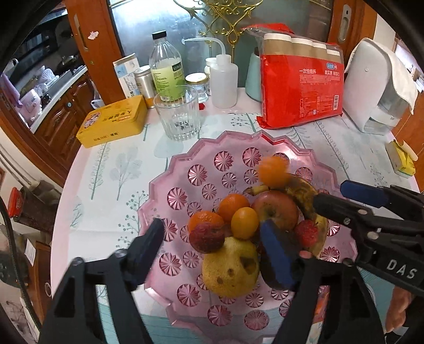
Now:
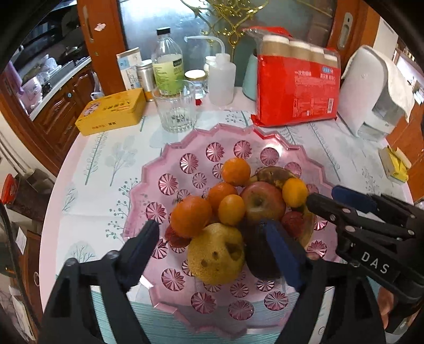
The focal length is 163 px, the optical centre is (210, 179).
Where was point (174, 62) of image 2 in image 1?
[173, 66]
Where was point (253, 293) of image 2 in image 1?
[268, 302]
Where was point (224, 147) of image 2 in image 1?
[233, 155]
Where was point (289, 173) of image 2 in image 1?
[300, 179]
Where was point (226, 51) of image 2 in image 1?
[227, 51]
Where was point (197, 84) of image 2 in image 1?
[199, 87]
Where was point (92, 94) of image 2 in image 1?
[92, 102]
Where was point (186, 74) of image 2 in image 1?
[186, 78]
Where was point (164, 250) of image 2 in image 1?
[178, 266]
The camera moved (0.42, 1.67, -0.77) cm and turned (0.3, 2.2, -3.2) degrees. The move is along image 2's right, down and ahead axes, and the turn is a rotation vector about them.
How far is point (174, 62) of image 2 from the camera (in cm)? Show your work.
In image 1: (173, 66)
Lens distortion: too large to triangulate
Estimated depth ~ 28.5 cm
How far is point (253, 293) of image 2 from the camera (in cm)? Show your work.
In image 1: (268, 302)
Lens distortion: too large to triangulate
Estimated depth ~ 15.7 cm
